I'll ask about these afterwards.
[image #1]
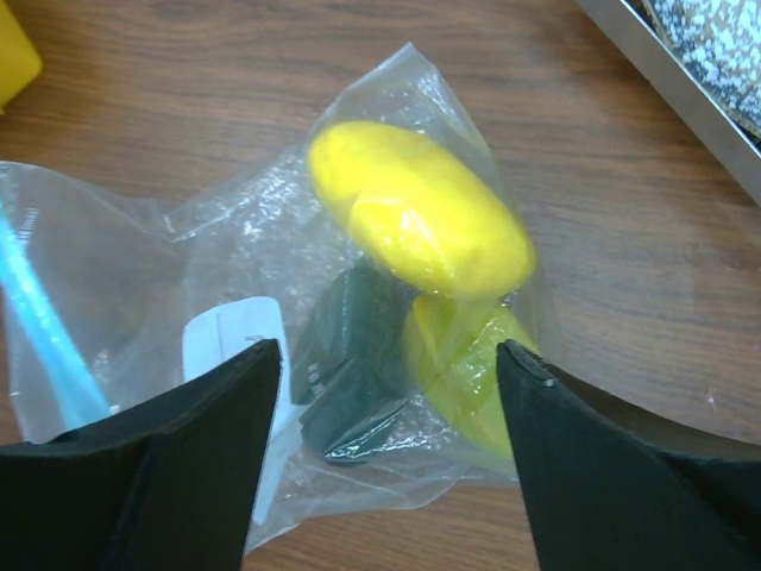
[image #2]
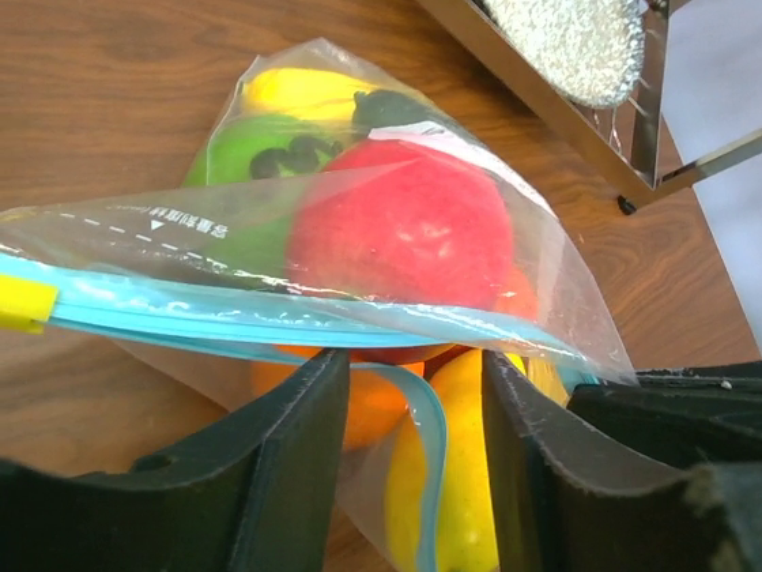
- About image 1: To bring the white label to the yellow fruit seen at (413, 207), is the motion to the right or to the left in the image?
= right
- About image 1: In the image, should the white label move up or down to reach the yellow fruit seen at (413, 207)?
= up
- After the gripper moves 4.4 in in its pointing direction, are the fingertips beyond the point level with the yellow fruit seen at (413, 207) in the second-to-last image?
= yes
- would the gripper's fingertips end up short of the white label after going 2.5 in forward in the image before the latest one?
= no
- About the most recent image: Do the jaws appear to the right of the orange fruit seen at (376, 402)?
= yes
